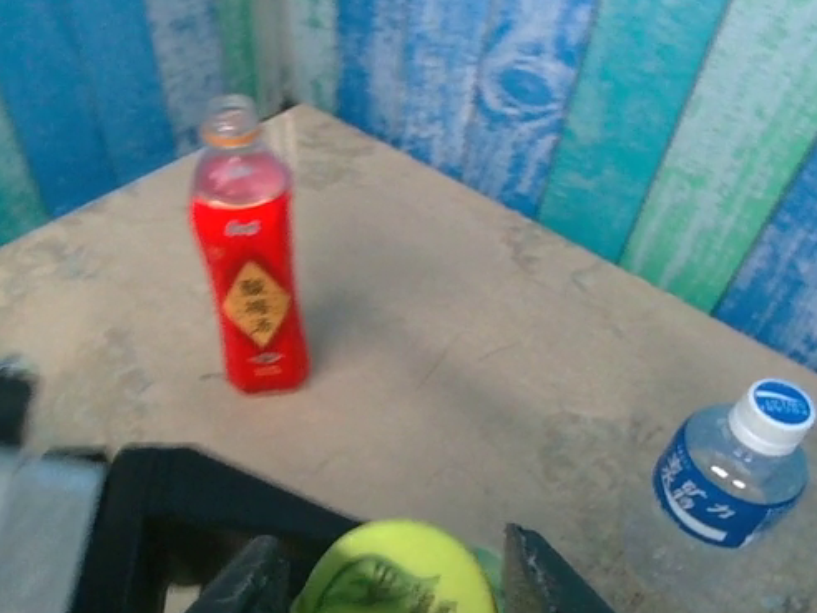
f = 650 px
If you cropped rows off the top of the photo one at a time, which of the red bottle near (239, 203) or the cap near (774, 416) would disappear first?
The red bottle
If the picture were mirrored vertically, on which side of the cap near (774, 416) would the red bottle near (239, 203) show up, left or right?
Left
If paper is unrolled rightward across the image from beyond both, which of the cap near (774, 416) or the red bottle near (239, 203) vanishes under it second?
The cap
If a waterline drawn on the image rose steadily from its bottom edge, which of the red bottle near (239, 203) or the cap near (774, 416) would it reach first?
The cap
